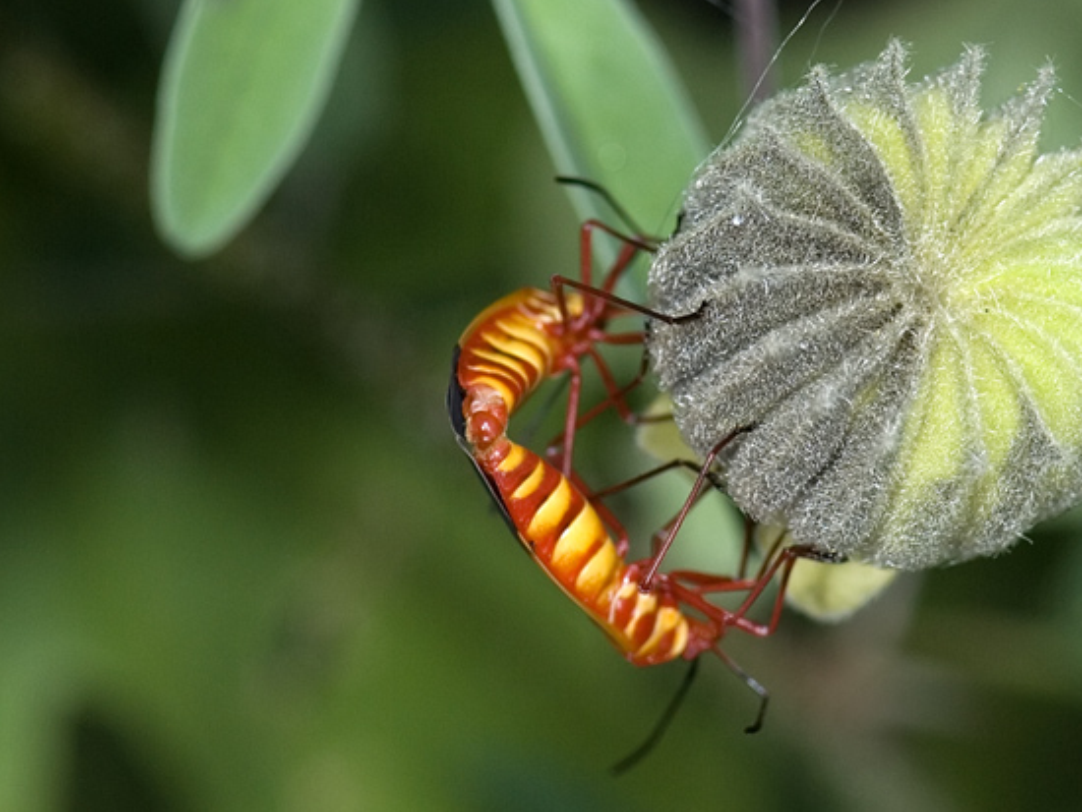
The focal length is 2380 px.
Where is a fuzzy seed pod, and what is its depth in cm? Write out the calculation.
Location: (905, 313)
Edge pixels: (787, 93), (1020, 537)
Size in pixels = √((1020 − 787)² + (537 − 93)²) = 501 px
True size ≈ 2.0 cm
Depth = focal length × true size / size in pixels = 2380 × 2.0 / 501 = 9.5 cm
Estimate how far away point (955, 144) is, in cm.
9.6
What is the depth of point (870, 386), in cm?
9.4
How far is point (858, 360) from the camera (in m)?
0.094
